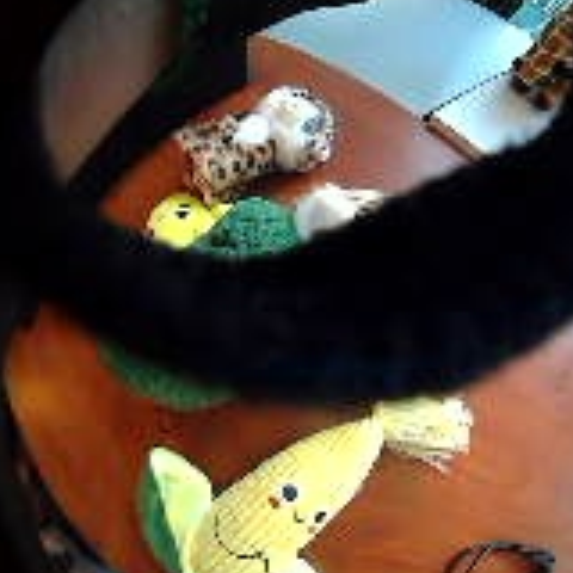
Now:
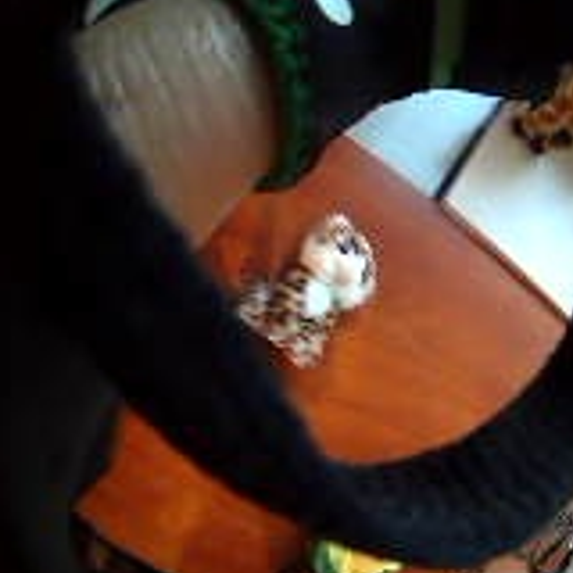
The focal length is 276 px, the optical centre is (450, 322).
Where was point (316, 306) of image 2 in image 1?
[250, 134]
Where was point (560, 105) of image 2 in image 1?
[552, 50]
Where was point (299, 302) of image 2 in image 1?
[231, 125]
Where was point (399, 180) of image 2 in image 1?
[385, 100]
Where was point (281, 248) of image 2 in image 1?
hidden
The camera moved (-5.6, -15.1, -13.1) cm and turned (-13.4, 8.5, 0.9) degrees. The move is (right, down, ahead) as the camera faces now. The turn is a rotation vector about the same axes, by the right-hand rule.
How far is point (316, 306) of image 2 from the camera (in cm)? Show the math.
In image 1: (250, 134)
Lens distortion: too large to triangulate
Estimated depth ≈ 21.8 cm
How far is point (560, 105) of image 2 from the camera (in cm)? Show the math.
In image 1: (552, 50)
Lens distortion: too large to triangulate
Estimated depth ≈ 33.8 cm
